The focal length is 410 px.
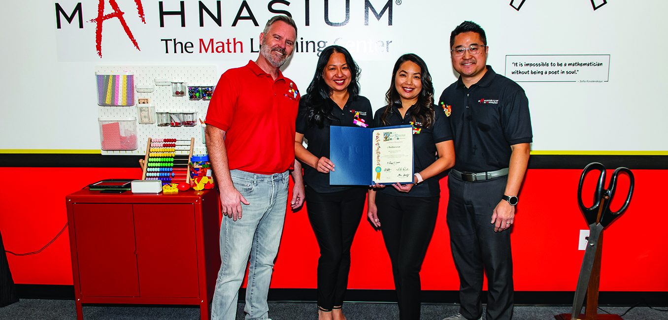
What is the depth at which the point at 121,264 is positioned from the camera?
2.81 meters

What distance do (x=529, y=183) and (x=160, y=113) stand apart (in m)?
2.82

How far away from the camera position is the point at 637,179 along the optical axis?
3078mm

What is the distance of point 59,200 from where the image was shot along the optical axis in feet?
10.6

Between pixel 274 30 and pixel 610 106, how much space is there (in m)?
2.48

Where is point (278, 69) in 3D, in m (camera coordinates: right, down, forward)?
(-0.35, -0.57, 2.58)

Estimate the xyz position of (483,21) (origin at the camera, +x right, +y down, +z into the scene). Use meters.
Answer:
(1.07, -0.99, 2.95)

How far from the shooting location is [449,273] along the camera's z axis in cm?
325

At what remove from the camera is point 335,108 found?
101 inches

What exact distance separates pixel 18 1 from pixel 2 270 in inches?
79.6

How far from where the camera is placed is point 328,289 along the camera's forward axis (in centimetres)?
267

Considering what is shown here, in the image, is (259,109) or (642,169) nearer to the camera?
(259,109)

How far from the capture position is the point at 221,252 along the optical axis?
2.56 meters

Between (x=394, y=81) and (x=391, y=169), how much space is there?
21.6 inches

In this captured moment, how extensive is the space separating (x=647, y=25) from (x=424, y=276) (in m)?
2.44

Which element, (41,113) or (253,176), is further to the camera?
(41,113)

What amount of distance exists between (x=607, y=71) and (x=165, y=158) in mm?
3272

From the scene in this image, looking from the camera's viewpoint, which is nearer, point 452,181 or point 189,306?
point 452,181

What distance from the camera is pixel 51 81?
3.08 metres

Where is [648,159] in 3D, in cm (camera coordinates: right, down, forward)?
(232, -1, 304)

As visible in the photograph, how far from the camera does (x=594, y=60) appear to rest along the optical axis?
297cm
